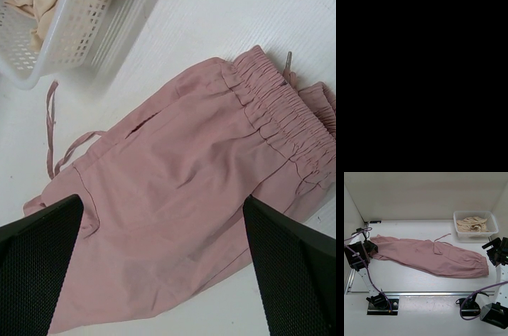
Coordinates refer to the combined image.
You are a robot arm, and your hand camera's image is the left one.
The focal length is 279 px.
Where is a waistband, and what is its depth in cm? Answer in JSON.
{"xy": [301, 123], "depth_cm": 25.8}
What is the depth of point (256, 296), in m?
0.36
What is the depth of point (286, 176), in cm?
26.8
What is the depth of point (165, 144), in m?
0.34
